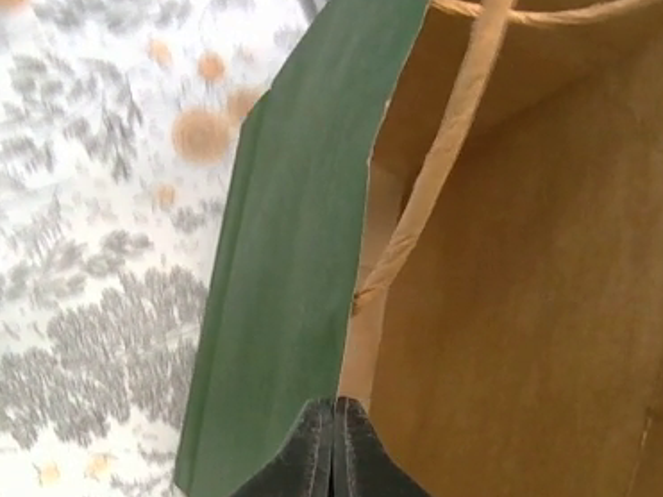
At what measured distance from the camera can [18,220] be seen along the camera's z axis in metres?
0.451

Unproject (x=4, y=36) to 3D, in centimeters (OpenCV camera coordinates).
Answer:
(-21.7, -14.0, 48.3)

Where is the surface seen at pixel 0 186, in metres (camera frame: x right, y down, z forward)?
(-0.210, -0.039, 0.454)

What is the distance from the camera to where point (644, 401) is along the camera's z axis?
24.8cm

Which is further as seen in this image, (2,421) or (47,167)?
(47,167)

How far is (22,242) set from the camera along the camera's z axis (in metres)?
0.447

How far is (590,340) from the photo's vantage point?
27.3 centimetres

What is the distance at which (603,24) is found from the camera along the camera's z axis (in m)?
0.273

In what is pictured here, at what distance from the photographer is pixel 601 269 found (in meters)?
0.278

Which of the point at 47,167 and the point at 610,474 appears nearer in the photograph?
the point at 610,474

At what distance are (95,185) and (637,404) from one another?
1.188 feet

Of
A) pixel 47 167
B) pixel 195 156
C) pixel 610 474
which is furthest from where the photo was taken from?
pixel 195 156

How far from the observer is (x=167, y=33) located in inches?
20.50

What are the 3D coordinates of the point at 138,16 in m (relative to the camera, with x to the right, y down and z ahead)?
(-0.137, -0.163, 0.518)

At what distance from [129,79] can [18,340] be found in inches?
7.66

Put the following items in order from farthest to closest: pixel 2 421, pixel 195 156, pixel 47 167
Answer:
pixel 195 156 → pixel 47 167 → pixel 2 421

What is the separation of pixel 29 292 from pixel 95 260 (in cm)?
4.5

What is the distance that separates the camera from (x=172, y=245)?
1.562ft

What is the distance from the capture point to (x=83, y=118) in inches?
19.02

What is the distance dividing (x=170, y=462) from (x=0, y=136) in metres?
0.236

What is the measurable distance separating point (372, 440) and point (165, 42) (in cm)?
46.0

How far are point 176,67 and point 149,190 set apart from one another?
0.096 metres
